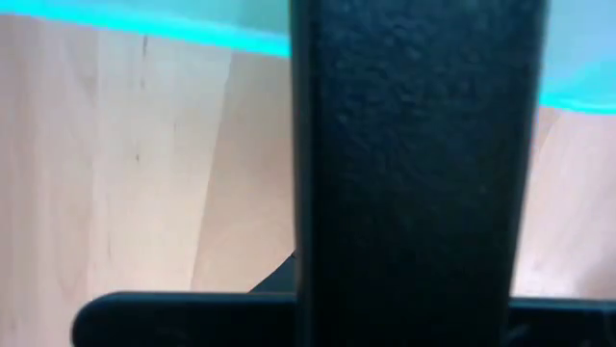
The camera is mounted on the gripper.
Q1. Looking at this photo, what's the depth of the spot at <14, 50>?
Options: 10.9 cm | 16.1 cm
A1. 10.9 cm

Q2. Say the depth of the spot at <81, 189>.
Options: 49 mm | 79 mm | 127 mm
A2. 127 mm

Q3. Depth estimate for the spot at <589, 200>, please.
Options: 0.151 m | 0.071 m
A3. 0.151 m

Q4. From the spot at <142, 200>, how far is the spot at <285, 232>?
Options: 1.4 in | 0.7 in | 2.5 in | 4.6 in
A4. 2.5 in

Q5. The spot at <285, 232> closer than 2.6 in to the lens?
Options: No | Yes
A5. No

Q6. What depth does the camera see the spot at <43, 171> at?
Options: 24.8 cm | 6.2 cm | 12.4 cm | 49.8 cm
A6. 12.4 cm

